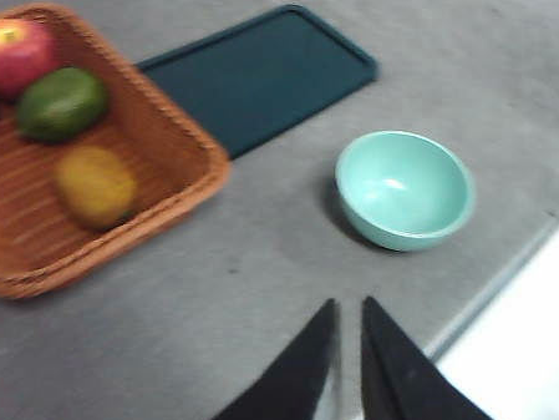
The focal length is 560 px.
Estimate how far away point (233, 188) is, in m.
0.526
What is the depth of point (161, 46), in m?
0.641
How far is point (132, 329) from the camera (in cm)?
42.5
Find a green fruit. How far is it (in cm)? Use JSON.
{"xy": [62, 102], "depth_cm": 48.5}
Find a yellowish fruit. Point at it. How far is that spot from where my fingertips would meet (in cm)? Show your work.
Where the fingertips would meet: at (356, 315), depth ≈ 12.3 cm
Yellowish fruit: at (97, 187), depth ≈ 43.6 cm
Forward = object depth - fingertip depth = 43.6 - 12.3 = 31.3 cm
Right of the fingertips ≈ -19.6 cm
Down from the fingertips ≈ -2.3 cm
Distance = √(forward² + right² + down²) = √(31.3² + (-19.6)² + (-2.3)²) = 37.0 cm
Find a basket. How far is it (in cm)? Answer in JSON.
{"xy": [182, 160], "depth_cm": 48.5}
